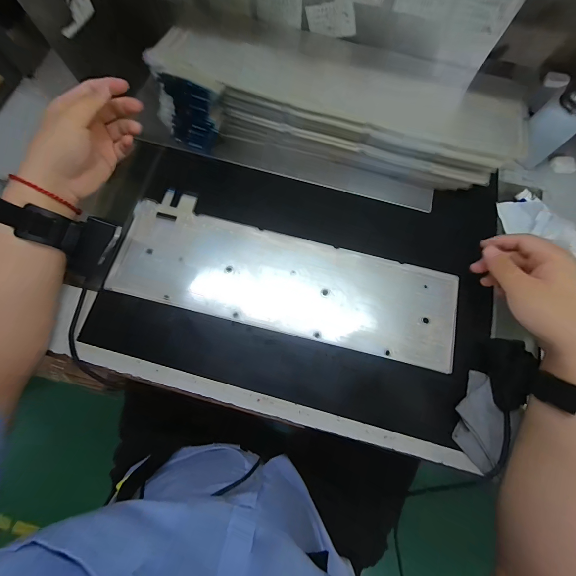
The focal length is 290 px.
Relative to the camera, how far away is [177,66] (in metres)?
0.337

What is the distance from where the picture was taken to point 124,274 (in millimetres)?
364

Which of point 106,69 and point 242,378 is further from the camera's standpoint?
point 106,69

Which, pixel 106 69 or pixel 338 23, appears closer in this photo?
pixel 338 23

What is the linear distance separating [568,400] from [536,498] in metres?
0.102

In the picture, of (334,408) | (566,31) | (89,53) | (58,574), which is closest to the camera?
(58,574)

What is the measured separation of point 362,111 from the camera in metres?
0.434

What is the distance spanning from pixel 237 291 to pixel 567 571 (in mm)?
402

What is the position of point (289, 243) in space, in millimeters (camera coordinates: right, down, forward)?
(3, -58, 375)

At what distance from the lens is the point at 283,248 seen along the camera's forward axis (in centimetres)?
37.5

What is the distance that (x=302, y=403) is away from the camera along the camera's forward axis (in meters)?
0.327

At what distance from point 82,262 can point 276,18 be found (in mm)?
399

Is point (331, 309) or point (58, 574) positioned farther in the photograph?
point (331, 309)

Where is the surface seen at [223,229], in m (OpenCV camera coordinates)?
(-0.085, -0.077, 0.380)

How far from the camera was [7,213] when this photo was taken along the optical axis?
0.959 feet

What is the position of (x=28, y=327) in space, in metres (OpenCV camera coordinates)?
(-0.274, 0.042, 0.306)

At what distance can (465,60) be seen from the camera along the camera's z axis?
353mm

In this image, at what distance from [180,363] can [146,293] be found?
9.8 centimetres

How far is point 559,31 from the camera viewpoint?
17.82 inches

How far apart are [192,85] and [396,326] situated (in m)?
0.377

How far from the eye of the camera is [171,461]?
45.8 cm

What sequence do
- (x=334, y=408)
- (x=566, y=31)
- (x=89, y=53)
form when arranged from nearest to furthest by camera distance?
(x=334, y=408) < (x=89, y=53) < (x=566, y=31)

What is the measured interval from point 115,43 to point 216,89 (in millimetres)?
187
